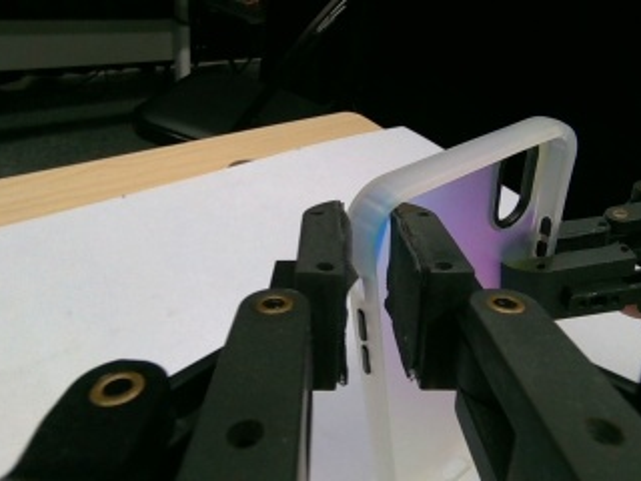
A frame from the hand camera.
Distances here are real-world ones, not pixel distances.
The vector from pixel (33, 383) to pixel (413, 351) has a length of 258 millimeters.
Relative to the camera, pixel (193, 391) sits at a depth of 69 millimeters.
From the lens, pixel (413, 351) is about 85 millimeters away.
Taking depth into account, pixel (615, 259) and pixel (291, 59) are 723 millimeters apart.
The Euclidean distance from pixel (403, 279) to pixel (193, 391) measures 44 millimeters.
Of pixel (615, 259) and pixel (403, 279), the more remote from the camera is pixel (615, 259).
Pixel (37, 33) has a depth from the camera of 1410 millimeters.
